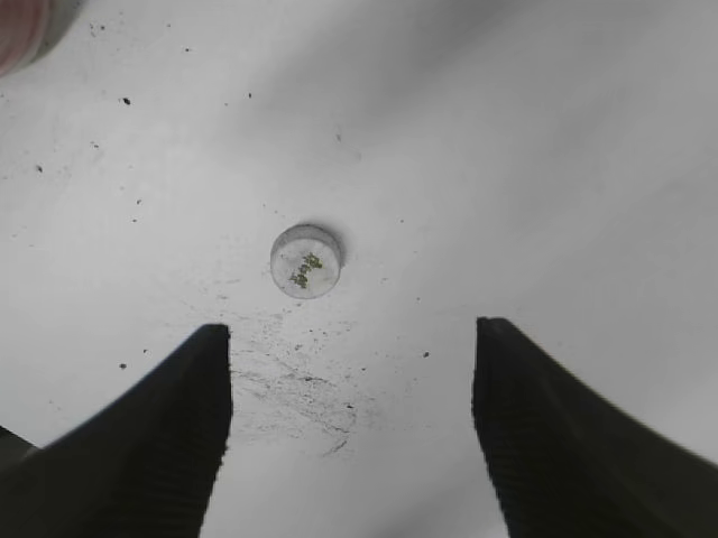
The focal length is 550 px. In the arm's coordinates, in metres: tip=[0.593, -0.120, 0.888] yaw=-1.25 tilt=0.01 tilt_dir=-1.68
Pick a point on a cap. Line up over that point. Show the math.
Cap: pixel (305, 261)
Spot straight below the gripper: (347, 196)
Error right in the picture ≈ -0.017 m
Error up in the picture ≈ -0.024 m
Picture right, in the arm's axes = (cos(yaw), sin(yaw)) = (cos(-1.25), sin(-1.25)) = (0.315, -0.949)
Picture up, in the arm's axes = (-sin(yaw), cos(yaw)) = (0.949, 0.315)
Move = error right × picture right + error up × picture up = -0.017 × (0.315, -0.949) + (-0.024) × (0.949, 0.315) = (-0.028, 0.009) m
Goal = tip + move = (0.593, -0.120) + (-0.028, 0.009) = (0.565, -0.111) m
Length of the move = √((-0.028)² + 0.009²) = 0.029 m
Lined up to begin with (within 0.02 m)? 0.029 ≥ 0.02, so no
